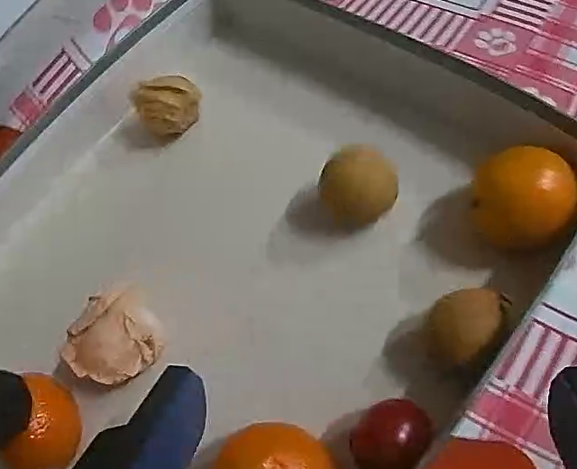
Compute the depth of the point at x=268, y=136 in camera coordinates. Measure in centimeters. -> around 22.9 cm
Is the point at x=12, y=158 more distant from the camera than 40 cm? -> no
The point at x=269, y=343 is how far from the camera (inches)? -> around 7.3 in
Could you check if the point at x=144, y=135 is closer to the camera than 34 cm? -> yes
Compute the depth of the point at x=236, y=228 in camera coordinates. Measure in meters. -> around 0.212 m
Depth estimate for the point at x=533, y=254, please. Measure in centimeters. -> around 17.1 cm
